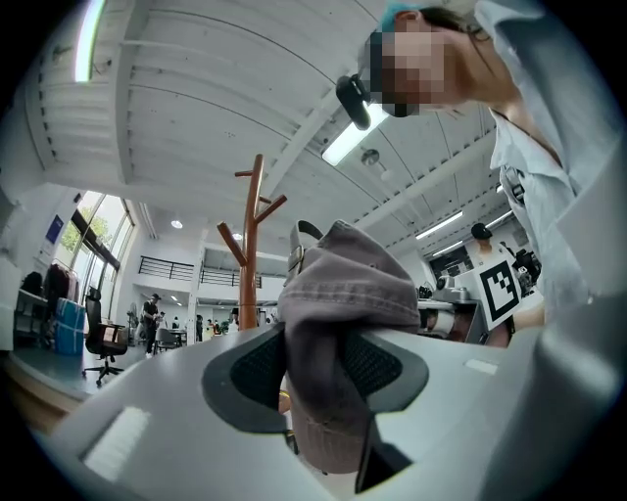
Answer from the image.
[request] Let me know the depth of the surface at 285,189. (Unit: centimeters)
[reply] 203.7 cm from the camera.
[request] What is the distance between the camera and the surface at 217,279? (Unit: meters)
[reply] It's 6.267 m away.
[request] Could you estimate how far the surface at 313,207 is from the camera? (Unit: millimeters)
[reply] It's about 2488 mm away.
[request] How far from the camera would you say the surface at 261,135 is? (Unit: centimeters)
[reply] Depth: 128.7 cm.
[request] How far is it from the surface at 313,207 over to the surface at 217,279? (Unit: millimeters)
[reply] Roughly 6365 mm in a straight line.
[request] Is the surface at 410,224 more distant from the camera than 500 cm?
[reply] No
